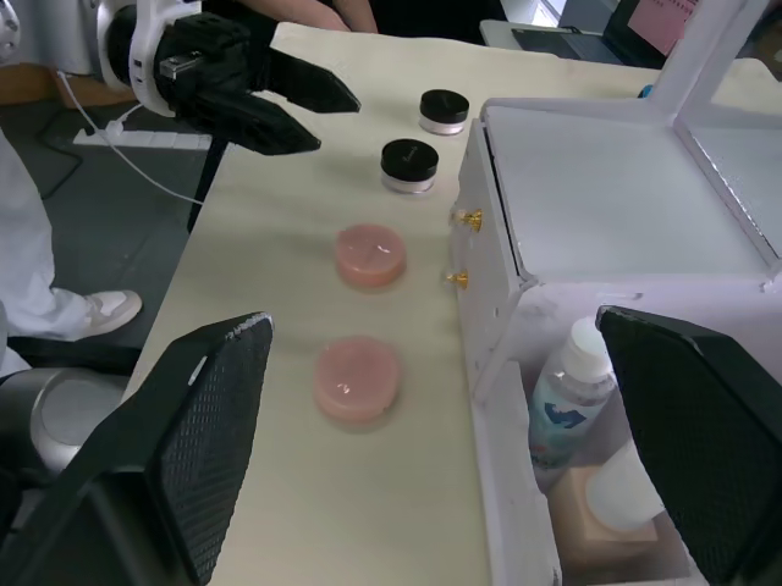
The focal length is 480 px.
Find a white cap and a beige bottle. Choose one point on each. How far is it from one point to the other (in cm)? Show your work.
White cap: at (584, 353), depth ≈ 20.4 cm
Beige bottle: at (604, 507), depth ≈ 18.9 cm
Offset across the image ≈ 6.0 cm
Depth offset = 20.4 − 18.9 = 1.5 cm
Straight-line distance = √(offset across the image² + depth offset²) = √(6.0² + 1.5²) = 6.2 cm
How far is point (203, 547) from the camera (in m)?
0.066
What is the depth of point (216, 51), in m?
0.262
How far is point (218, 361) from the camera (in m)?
0.072
